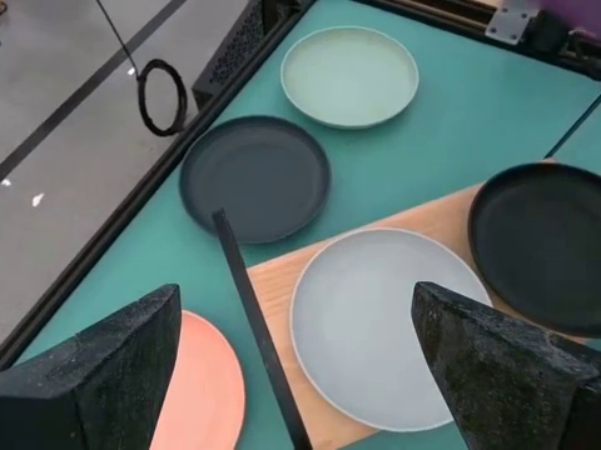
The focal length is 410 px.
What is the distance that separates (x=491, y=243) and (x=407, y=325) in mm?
130

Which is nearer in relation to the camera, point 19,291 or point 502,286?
point 502,286

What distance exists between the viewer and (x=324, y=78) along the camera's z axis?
0.621 metres

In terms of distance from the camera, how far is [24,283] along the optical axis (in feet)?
4.595

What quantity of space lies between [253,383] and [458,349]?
37.4 cm

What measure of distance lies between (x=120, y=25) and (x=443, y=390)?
2.332 m

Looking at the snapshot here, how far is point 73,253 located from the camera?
1450 millimetres

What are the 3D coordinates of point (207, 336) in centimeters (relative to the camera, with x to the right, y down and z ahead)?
(-10.2, 12.3, 43.5)

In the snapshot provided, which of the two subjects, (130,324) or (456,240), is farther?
(456,240)

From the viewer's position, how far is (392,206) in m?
0.530

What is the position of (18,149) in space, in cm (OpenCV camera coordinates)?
(-123.9, -33.3, 167.5)

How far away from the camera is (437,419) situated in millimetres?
361

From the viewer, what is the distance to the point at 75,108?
5.812ft

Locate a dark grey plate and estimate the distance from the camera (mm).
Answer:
[256, 178], 538 mm

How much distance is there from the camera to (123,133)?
1700 millimetres

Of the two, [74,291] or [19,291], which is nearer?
[74,291]

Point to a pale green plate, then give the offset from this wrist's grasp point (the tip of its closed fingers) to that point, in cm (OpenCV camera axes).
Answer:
(349,75), offset (7.2, -24.7, 51.4)

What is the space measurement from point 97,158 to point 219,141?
1.331m

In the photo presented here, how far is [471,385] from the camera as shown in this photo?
3.38 inches
